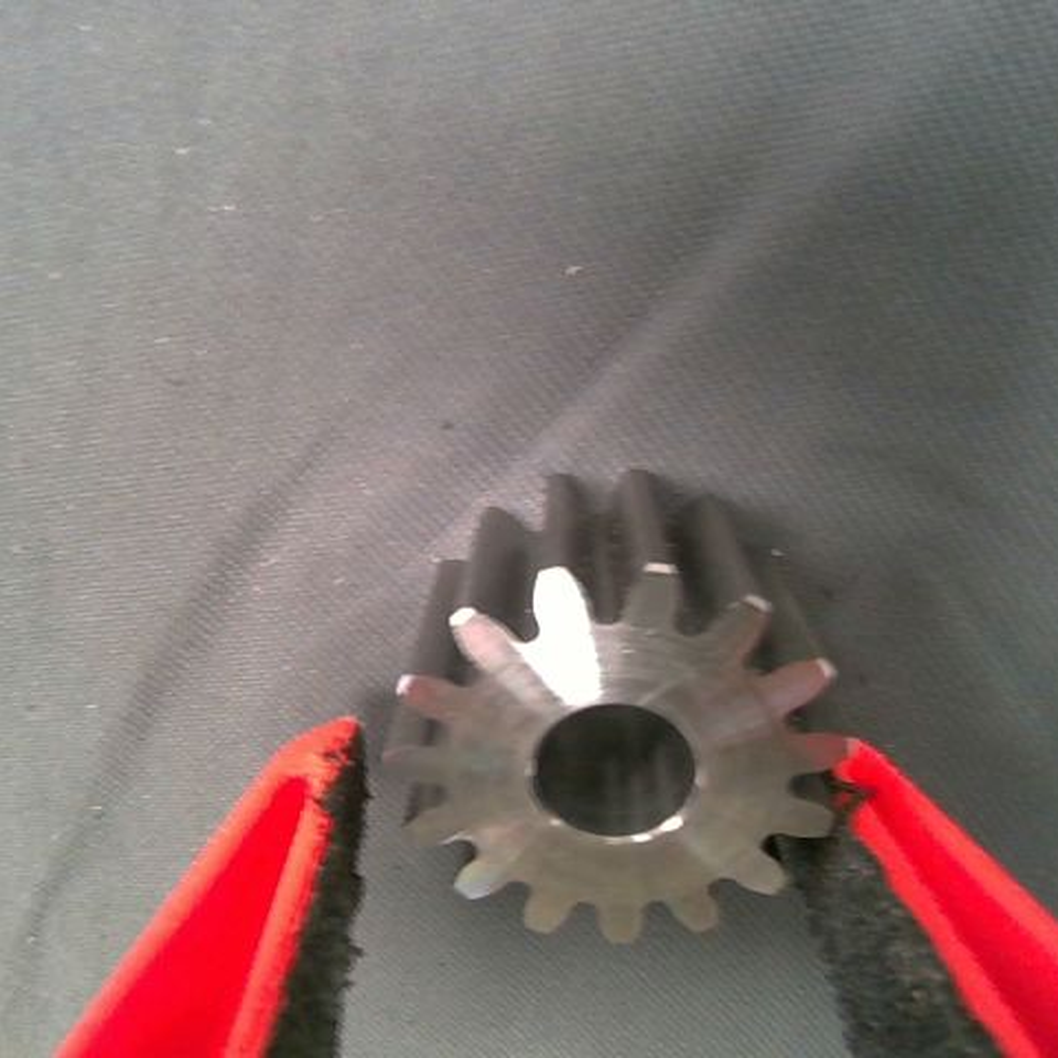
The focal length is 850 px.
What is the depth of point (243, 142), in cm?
8.3
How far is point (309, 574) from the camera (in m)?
0.100
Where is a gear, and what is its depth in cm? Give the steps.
Position in the image: (644, 759)
Edge pixels: (389, 763), (844, 743)
Apparent span = √((844 - 389)² + (763 - 743)²) = 455 px
Physical span ≈ 4.2 cm
Distance = focal length × physical span / apparent span = 850 × 4.2 / 455 = 7.8 cm
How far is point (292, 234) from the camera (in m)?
0.086
